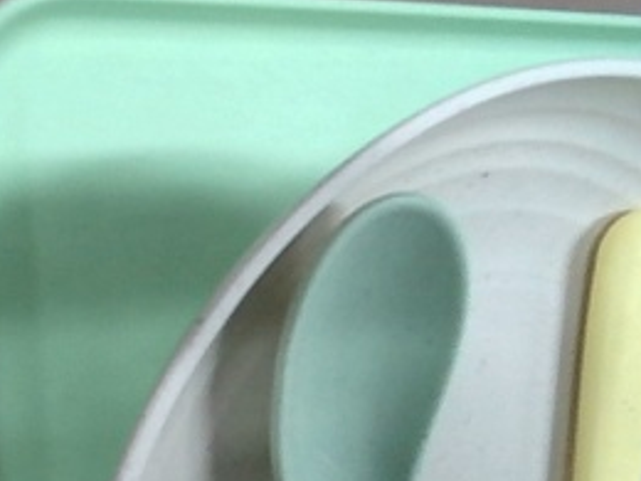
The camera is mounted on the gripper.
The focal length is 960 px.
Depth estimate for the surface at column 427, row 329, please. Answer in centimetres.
It's about 15.8 cm away.

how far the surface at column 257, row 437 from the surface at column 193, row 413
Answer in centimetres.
That's roughly 1.6 cm.

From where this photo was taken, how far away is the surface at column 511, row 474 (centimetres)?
Estimated at 19.5 cm.

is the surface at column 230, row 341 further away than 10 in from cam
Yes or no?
no

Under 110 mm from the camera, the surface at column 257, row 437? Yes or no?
no

